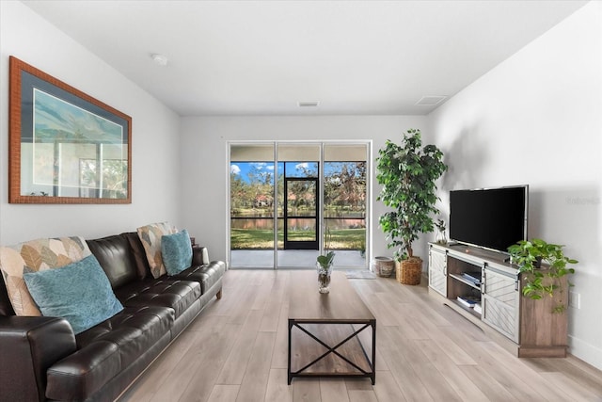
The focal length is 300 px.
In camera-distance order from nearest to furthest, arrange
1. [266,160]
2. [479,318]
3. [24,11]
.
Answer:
[24,11]
[479,318]
[266,160]

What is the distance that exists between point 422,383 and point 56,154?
346cm

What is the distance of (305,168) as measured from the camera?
5.39m

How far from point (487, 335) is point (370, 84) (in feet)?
10.1

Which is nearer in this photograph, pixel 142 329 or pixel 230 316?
pixel 142 329

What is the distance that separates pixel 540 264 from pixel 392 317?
1.46 m

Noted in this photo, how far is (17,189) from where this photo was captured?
7.41 ft

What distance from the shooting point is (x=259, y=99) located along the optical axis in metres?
4.36

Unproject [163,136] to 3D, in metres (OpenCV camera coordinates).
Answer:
(-2.16, -1.00, 4.65)

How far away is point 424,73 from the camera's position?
3.53 metres

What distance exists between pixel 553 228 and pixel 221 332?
3.15m

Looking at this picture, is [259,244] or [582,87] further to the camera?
[259,244]

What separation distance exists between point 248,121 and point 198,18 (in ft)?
9.09

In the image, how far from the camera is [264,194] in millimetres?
5398

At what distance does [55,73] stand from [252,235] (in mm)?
3596

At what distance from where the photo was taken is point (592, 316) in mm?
2275

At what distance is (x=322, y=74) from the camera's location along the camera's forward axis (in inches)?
139

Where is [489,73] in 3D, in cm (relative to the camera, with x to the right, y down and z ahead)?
(221, -149, 348)

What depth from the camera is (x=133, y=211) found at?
12.6 ft

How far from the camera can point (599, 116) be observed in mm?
2236

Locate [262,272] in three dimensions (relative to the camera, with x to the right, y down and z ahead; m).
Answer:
(-0.66, 1.24, 5.13)

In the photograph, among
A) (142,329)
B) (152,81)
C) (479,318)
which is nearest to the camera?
(142,329)
